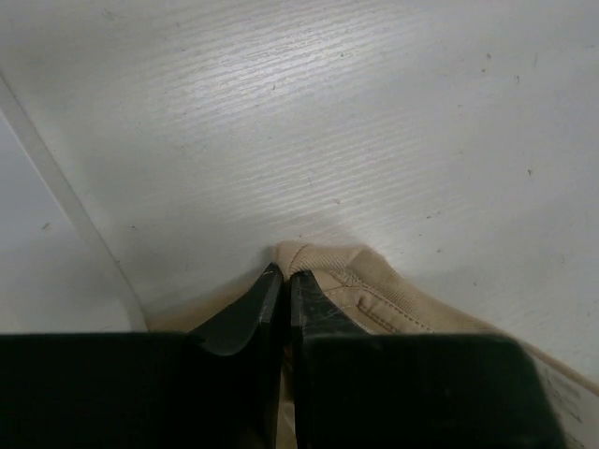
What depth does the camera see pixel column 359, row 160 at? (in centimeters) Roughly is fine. 16
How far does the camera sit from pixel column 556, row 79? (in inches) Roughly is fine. 7
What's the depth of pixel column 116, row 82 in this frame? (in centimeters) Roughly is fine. 13
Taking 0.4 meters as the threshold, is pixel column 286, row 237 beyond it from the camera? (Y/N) N
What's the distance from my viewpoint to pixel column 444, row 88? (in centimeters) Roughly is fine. 16
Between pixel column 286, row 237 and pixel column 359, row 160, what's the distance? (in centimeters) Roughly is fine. 5
